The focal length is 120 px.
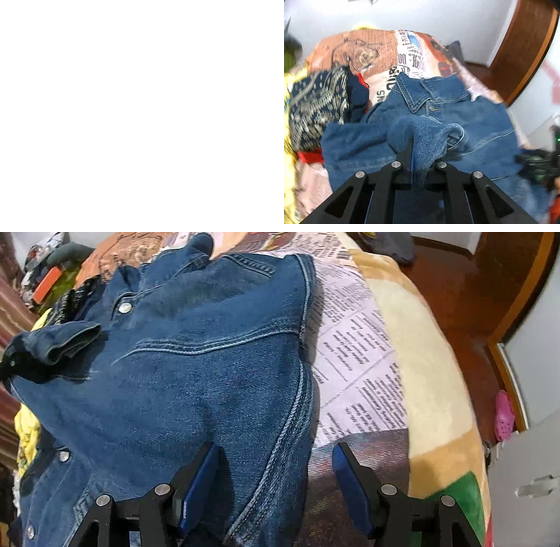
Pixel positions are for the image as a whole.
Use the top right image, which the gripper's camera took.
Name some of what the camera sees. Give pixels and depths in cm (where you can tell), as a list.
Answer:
- printed blanket [372, 47]: 44.4 cm
- navy patterned garment [317, 102]
- blue denim jacket [456, 112]: 26.3 cm

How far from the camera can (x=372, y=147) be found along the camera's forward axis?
0.551ft

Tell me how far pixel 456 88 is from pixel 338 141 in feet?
0.944

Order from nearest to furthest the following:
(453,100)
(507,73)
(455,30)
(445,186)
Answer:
1. (445,186)
2. (453,100)
3. (455,30)
4. (507,73)

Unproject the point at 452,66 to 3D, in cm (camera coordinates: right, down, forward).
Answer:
(15.0, -22.0, 52.3)

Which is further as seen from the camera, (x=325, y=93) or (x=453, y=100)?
(x=453, y=100)

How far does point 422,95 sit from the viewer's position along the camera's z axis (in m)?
0.258

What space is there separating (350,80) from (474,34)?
1782mm

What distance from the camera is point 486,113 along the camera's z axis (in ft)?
0.922

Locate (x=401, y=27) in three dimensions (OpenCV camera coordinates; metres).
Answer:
(-0.228, -0.952, 1.048)

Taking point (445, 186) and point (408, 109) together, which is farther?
point (408, 109)

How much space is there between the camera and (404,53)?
414 millimetres

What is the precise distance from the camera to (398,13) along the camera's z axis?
89.7 cm

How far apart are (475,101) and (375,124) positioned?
24.6 cm

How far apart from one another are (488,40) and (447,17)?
0.889 metres

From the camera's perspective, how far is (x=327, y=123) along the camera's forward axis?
15.7 cm

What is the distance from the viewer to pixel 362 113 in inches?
7.99

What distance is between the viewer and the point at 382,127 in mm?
190
